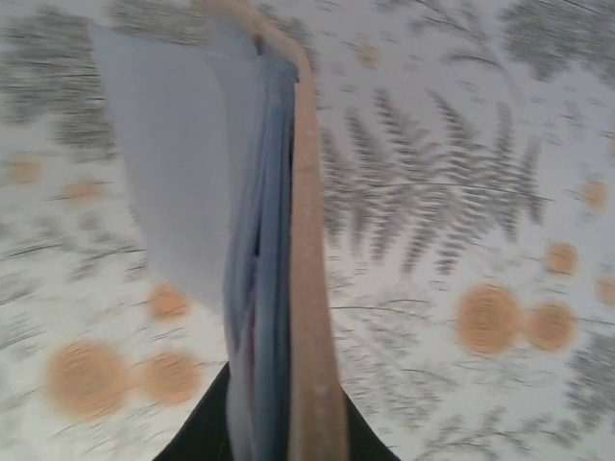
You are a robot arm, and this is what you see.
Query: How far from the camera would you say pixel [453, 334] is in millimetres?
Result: Pixel [453, 334] sits about 235 millimetres away.
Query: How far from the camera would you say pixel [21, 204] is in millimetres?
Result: Pixel [21, 204] sits about 181 millimetres away.
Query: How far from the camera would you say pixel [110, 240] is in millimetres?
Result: Pixel [110, 240] sits about 191 millimetres away.
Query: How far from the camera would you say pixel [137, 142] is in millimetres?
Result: Pixel [137, 142] sits about 194 millimetres away.
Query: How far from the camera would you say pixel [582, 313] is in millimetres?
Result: Pixel [582, 313] sits about 254 millimetres away.
